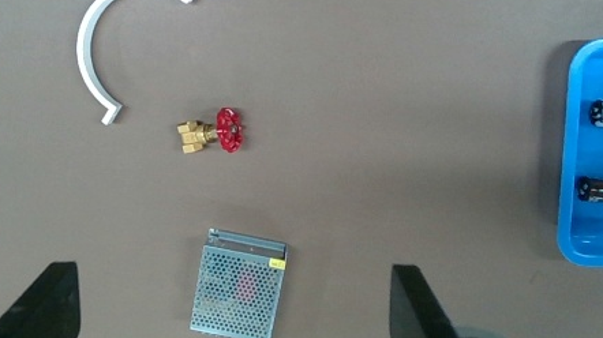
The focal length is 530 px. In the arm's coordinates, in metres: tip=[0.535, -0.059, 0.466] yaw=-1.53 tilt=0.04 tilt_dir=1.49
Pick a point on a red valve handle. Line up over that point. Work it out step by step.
Red valve handle: at (228, 126)
Spot straight below the gripper: (277, 113)
Offset right in the image ≈ -0.054 m
Offset up in the image ≈ -0.009 m
Image right, in the arm's axes = (cos(yaw), sin(yaw)) = (cos(-1.53), sin(-1.53)) = (0.041, -0.999)
Image up, in the arm's axes = (-sin(yaw), cos(yaw)) = (0.999, 0.041)
Move = offset right × image right + offset up × image up = -0.054 × (0.041, -0.999) + (-0.009) × (0.999, 0.041) = (-0.011, 0.054) m
Goal = tip + move = (0.535, -0.059) + (-0.011, 0.054) = (0.524, -0.005) m
Length of the move = √((-0.011)² + 0.054²) = 0.055 m
Already lined up (within 0.02 m)? 0.055 ≥ 0.02, so no
